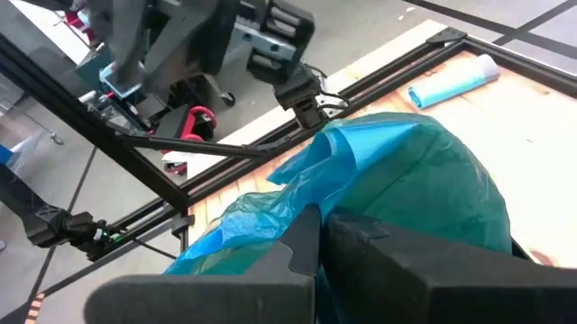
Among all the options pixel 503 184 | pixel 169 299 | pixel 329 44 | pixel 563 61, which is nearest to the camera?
pixel 169 299

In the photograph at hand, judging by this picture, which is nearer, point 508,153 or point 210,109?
point 508,153

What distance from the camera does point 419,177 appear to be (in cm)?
10.0

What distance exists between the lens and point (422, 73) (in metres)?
0.642

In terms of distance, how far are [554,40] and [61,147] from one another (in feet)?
17.142

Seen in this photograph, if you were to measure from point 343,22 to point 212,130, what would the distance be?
1598 mm

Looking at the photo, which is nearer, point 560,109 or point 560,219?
point 560,219

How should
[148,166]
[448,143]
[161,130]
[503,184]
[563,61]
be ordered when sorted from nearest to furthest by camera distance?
[448,143] → [503,184] → [148,166] → [563,61] → [161,130]

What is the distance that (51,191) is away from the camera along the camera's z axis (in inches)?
125.56

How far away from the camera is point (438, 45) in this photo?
2.157 feet

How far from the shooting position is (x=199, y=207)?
68.4 cm

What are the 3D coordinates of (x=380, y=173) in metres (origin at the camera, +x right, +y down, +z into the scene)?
(0.031, 0.003, 0.098)

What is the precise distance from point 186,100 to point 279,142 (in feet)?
7.539

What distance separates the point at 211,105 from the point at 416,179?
111.61 inches

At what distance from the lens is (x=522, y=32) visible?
169.7 centimetres

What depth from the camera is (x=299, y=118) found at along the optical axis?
64.7cm

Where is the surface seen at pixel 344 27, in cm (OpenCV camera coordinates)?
(51.1, -125.7, 265.8)

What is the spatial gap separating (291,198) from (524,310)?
0.272ft

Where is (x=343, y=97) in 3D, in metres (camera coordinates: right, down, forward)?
(0.125, -0.155, 0.676)

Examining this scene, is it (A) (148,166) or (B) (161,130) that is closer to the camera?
(A) (148,166)

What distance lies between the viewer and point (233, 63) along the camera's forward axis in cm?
314.4

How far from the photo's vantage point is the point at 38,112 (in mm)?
4415

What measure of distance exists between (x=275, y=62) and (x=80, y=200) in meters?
3.287
